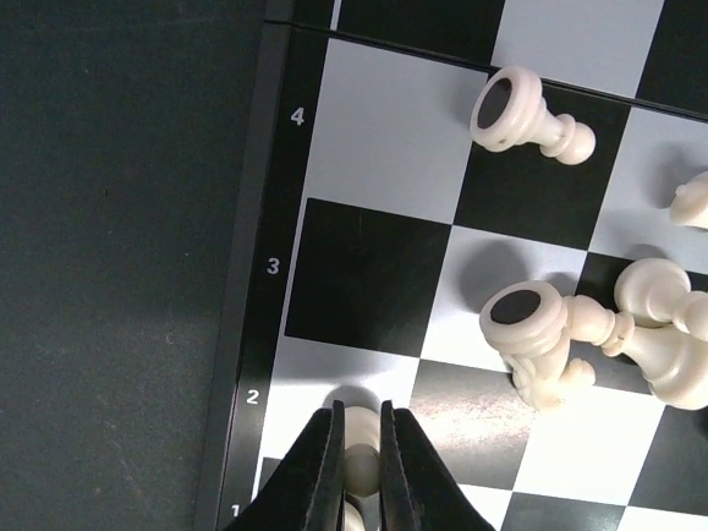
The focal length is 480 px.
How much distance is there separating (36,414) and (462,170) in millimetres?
125

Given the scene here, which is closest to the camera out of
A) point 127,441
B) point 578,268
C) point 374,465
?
point 374,465

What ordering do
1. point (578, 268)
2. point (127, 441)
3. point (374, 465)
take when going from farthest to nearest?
1. point (127, 441)
2. point (578, 268)
3. point (374, 465)

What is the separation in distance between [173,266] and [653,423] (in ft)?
0.410

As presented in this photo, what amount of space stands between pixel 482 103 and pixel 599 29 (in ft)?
0.092

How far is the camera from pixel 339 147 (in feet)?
0.323

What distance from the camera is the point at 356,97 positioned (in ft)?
0.316

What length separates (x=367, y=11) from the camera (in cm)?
9.3

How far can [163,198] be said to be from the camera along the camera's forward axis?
0.114 metres

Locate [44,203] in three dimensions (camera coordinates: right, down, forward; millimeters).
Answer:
(-73, -15, 114)

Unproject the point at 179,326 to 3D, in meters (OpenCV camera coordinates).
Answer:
(-0.044, 0.015, 0.122)

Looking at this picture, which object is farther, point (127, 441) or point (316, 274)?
point (127, 441)

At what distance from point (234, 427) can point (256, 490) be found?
0.058 ft

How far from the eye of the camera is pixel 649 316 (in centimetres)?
10.0

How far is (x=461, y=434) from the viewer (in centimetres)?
11.5

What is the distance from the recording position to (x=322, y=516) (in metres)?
0.061

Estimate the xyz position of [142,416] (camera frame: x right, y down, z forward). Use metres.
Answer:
(-0.056, 0.040, 0.128)

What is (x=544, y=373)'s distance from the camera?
0.101m

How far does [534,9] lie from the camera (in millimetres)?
93

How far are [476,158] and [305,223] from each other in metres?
0.038

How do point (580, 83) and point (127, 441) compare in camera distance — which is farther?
point (127, 441)

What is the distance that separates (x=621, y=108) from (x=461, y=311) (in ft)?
0.178
